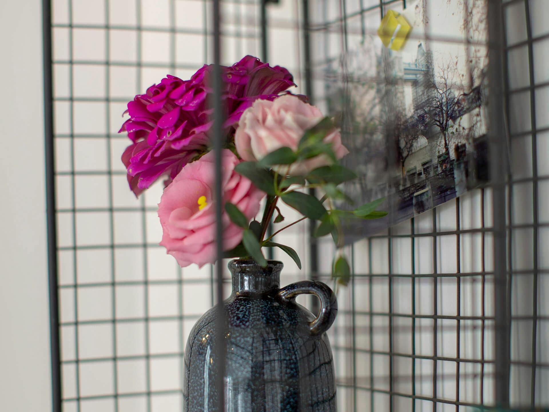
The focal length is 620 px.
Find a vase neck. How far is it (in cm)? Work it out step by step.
Location: (254, 276)
Edge pixels: (232, 275), (279, 276)
Span in the image = sqrt((279 - 232)^2 + (276 - 275)^2) = 47 px
Real span: about 3.0 cm
Depth = focal length * real span / span in the image = 620 * 3.0 / 47 = 39.6 cm
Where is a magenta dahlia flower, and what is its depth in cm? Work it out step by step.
Location: (189, 116)
Edge pixels: (122, 159), (281, 67)
Span in the image = sqrt((281 - 122)^2 + (159 - 67)^2) = 184 px
Real span: about 11.3 cm
Depth = focal length * real span / span in the image = 620 * 11.3 / 184 = 38.1 cm
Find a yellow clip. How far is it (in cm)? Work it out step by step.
Location: (393, 30)
Edge pixels: (393, 10), (393, 49)
Span in the image = 49 - 10 = 39 px
Real span: about 2.9 cm
Depth = focal length * real span / span in the image = 620 * 2.9 / 39 = 46.1 cm
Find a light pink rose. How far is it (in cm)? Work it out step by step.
Location: (202, 219)
Edge pixels: (174, 256), (237, 158)
Span in the image = sqrt((237 - 174)^2 + (256 - 158)^2) = 117 px
Real span: about 6.5 cm
Depth = focal length * real span / span in the image = 620 * 6.5 / 117 = 34.4 cm
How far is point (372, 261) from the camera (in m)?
0.516
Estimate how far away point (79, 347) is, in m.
0.625
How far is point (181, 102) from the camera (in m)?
0.369
